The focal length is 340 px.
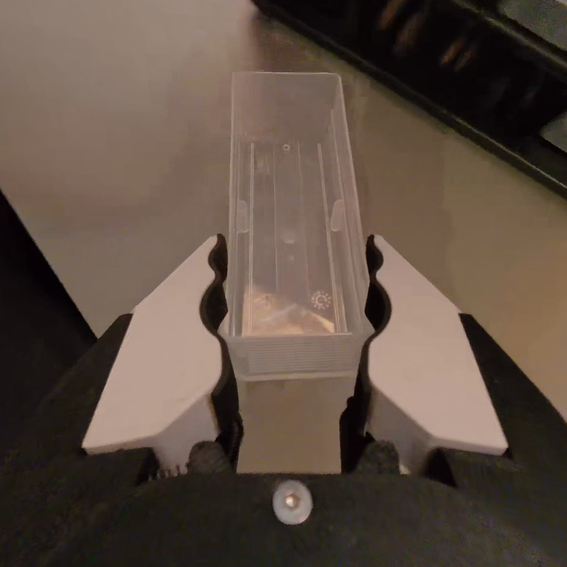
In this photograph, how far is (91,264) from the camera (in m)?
0.207

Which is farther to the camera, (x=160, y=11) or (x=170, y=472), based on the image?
(x=160, y=11)

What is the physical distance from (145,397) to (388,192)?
0.592 feet

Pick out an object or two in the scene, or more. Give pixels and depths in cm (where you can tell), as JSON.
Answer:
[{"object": "clear plastic drawer", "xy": [286, 137]}, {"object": "black cabinet", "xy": [329, 12], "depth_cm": 19.2}]

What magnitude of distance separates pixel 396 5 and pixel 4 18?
24.7 cm

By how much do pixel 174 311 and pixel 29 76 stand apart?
9.01 inches

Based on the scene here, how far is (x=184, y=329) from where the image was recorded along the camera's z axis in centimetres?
8.6

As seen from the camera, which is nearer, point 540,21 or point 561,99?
point 540,21

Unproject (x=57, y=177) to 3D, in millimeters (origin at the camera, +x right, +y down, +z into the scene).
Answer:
(-140, -66, 211)

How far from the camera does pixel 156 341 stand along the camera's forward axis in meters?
0.083

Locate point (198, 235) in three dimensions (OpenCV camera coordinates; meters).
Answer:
(-0.052, -0.030, 0.206)

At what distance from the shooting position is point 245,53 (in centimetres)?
21.2

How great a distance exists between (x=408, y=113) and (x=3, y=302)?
0.896ft

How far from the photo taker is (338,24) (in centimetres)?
19.2

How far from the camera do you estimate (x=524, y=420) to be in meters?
0.064

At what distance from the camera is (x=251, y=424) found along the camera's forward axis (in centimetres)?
19.8

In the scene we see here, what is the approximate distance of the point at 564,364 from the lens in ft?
0.632

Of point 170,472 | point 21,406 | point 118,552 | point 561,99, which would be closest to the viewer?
point 118,552
